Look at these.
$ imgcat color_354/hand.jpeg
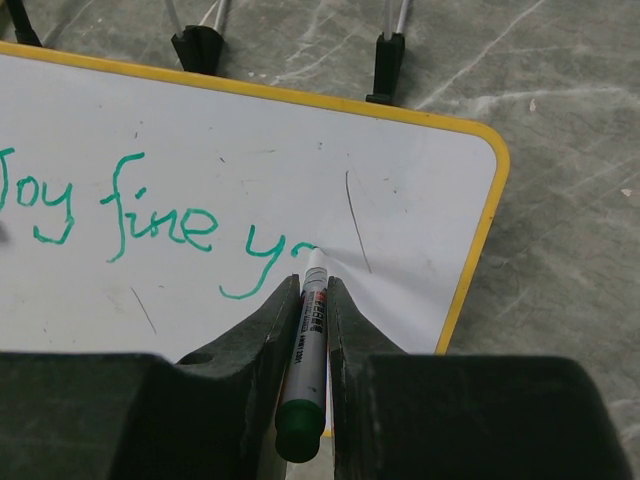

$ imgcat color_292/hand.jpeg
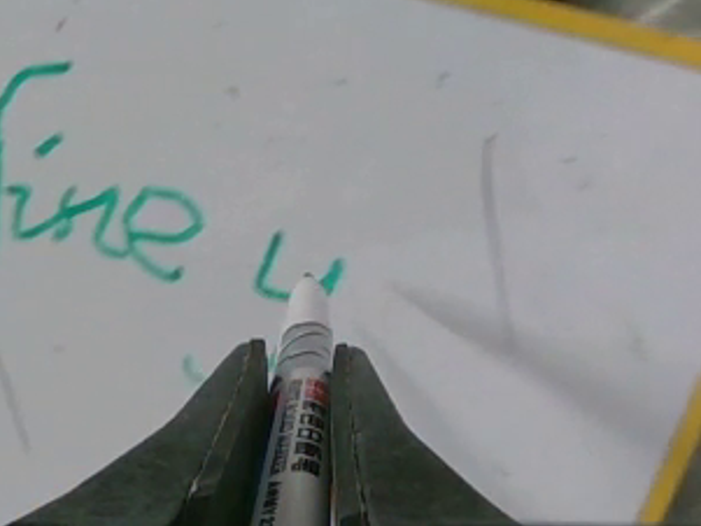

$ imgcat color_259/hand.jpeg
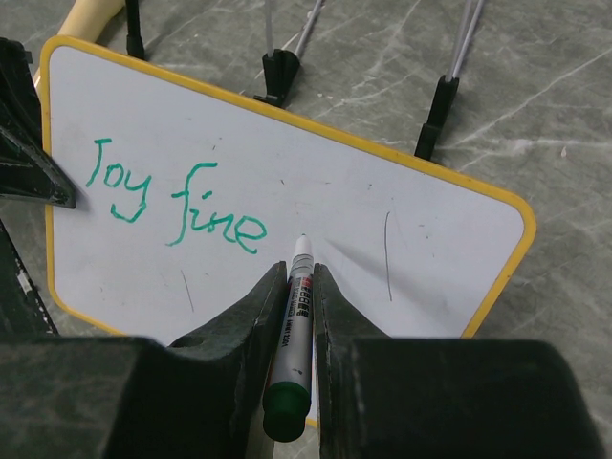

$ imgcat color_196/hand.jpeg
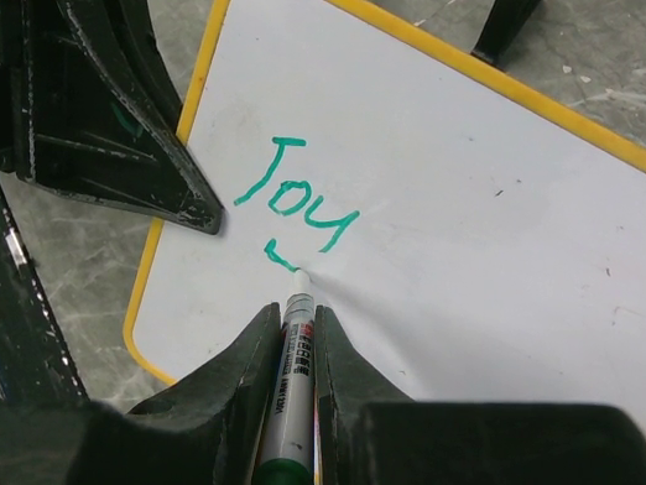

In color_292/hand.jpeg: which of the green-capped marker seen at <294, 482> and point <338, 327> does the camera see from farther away Point <338, 327> lies farther out.
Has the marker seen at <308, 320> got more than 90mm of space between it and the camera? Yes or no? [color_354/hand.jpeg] Yes
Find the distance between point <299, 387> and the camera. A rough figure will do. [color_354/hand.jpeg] It's roughly 85mm from the lens.
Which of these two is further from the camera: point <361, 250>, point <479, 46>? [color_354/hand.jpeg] Point <479, 46> lies farther out.
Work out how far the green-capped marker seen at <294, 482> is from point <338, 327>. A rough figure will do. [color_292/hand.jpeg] They're about 122mm apart.
